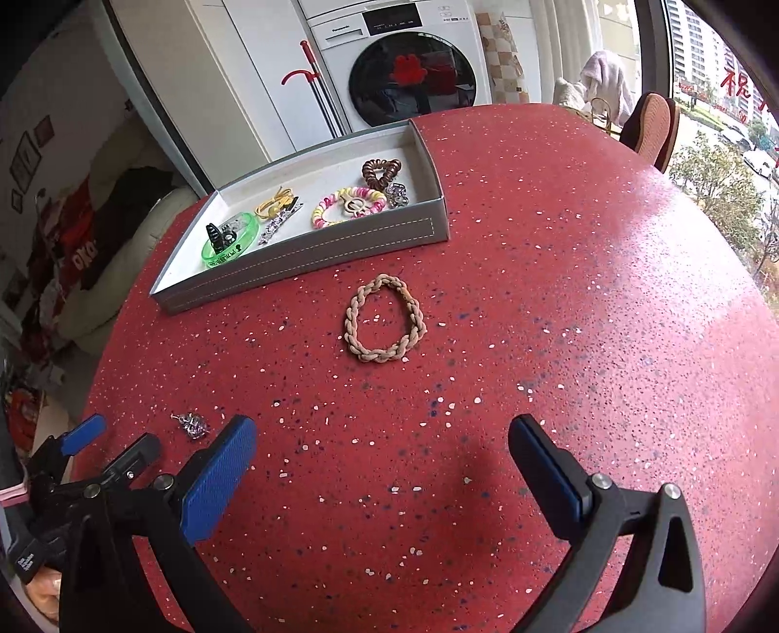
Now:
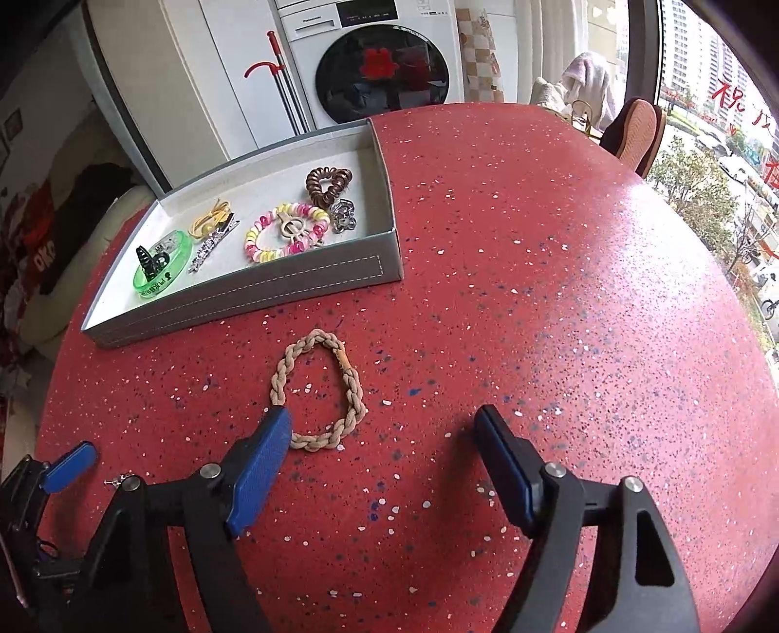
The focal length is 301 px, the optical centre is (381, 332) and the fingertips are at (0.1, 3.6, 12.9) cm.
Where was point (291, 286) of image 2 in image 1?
[357, 245]
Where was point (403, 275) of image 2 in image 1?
[449, 236]
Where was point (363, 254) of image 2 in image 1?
[419, 216]
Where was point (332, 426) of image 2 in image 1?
[398, 342]
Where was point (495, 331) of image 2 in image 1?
[524, 274]
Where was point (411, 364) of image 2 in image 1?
[460, 297]
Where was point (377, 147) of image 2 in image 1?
[420, 142]
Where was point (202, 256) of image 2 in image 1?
[271, 230]
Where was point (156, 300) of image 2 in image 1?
[231, 261]
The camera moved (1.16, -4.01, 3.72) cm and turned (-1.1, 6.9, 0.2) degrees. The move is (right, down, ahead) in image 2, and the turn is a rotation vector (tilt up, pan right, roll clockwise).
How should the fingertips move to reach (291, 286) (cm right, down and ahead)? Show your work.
In image 1: (357, 245)
Lens distortion: small
Corrected for the turn = (357, 245) rotated by (1.1, -6.9, -0.2) degrees = (319, 237)
Shift in y = 237 - 286 = -49 px
Pixels from centre = 237 - 332 = -95 px
Depth = (focal length * move down - pixels from centre * move ahead) / shift = (301 * (-4.01) - (-95) * 3.72) / (-49) = (-1207.01 - (-353.4)) / (-49) = -853.61 / (-49) = 17.4 cm
Right of the camera: about -5.4 cm
Down from the camera: about -2.8 cm
From the fingertips = (right, down, depth) - fingertips = (-5.4, -2.8, 17.4) - (0.1, 3.6, 12.9) = (-5.5, -6.4, 4.5) cm
Between the fingers? no
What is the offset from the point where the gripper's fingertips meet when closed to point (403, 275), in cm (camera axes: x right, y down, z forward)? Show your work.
In image 1: (449, 236)
Lens distortion: too large to triangulate
Depth by eye: about 16.9 cm
Right of the camera = (x - centre x) * depth / focal length = (403 - 381) * 16.9 / 301 = 1.2 cm
Down from the camera = (y - centre y) * depth / focal length = (275 - 332) * 16.9 / 301 = -3.2 cm
From the fingertips = (right, down, depth) - fingertips = (1.2, -3.2, 16.9) - (0.1, 3.6, 12.9) = (1.1, -6.8, 4.0) cm
Between the fingers? no
